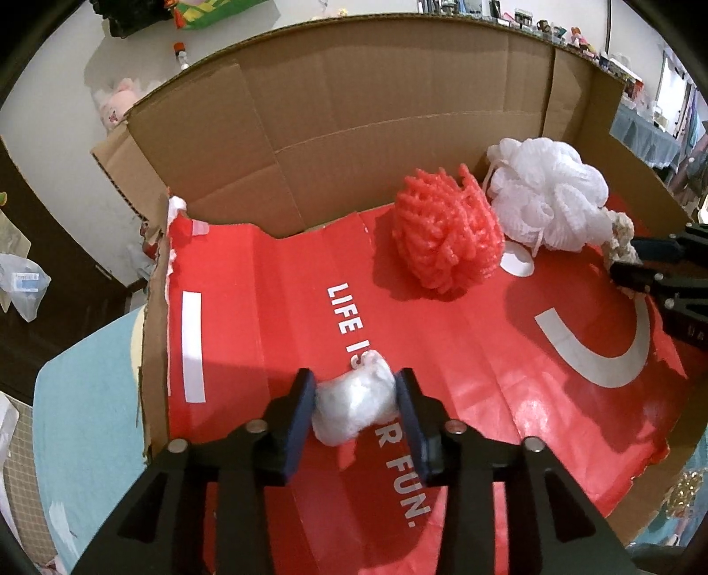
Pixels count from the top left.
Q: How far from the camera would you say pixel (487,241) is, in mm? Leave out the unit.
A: 108
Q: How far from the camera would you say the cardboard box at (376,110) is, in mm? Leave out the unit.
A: 125
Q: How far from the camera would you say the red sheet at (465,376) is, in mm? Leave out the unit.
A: 128
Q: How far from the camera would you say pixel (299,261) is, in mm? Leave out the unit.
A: 176
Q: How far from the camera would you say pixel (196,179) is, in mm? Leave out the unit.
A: 125
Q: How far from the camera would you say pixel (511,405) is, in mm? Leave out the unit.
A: 115
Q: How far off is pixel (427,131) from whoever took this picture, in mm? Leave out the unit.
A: 144
